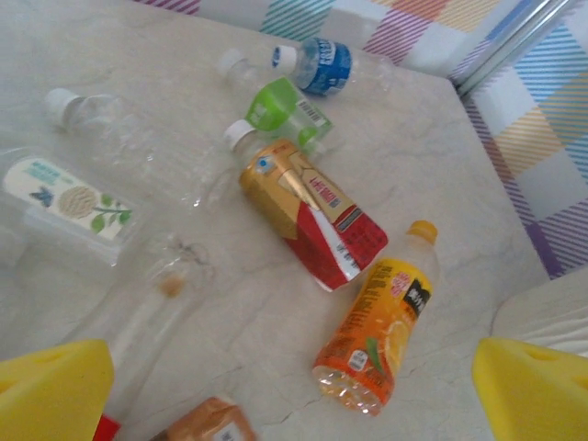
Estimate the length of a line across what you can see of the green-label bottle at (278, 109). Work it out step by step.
Real size ≈ 15.7 cm
Opposite edges: (218, 62), (331, 150)
Size in pixels = √((331 - 218)² + (150 - 62)²) = 143 px
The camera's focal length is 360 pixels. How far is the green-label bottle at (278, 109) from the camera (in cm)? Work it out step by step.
Depth = focal length × real size / size in pixels = 360 × 15.7 / 143 = 39.5 cm
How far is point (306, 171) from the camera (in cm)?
32.3
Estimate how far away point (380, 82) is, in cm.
47.6
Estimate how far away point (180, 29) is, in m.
0.432
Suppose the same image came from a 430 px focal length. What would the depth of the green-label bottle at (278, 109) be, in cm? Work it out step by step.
Depth = focal length × real size / size in pixels = 430 × 15.7 / 143 = 47.2 cm
